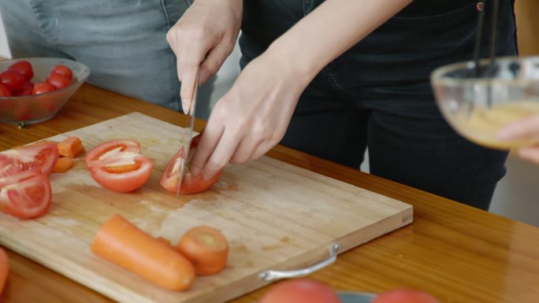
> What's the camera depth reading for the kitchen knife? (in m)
1.40 m from the camera.
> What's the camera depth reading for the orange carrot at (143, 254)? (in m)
1.25 m from the camera.
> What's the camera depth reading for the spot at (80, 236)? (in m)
1.36 m from the camera.
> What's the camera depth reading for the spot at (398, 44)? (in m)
1.57 m from the camera.
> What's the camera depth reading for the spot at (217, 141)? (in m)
1.40 m from the camera.
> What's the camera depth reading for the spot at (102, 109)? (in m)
1.80 m from the camera.
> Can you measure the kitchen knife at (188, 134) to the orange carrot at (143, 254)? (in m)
Looks like 0.19 m.
